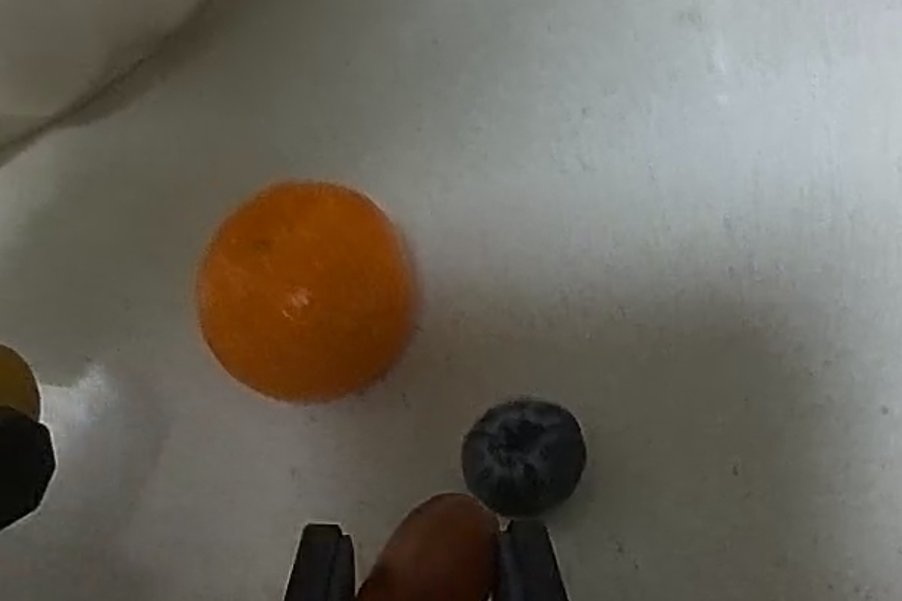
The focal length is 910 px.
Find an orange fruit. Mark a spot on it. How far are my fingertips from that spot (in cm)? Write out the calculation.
Where the fingertips would meet: at (428, 554), depth ≈ 12.9 cm
Orange fruit: at (305, 285), depth ≈ 17.1 cm
Forward = object depth − fingertip depth = 17.1 − 12.9 = 4.2 cm
Right of the fingertips ≈ -2.3 cm
Down from the fingertips ≈ -4.0 cm
Total distance = √(forward² + right² + down²) = √(4.2² + (-2.3)² + (-4.0)²) = 6.2 cm
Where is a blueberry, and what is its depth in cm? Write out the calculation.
Position in the image: (526, 451)
Edge pixels: (462, 458), (585, 458)
Size in the image = 585 − 462 = 123 px
True size ≈ 2.2 cm
Distance = focal length × true size / size in the image = 910 × 2.2 / 123 = 16.3 cm
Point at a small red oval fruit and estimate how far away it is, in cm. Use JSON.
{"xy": [420, 597], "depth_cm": 11.6}
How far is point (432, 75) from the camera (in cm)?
24.8
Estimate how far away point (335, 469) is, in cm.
18.0
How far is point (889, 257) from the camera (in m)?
0.172
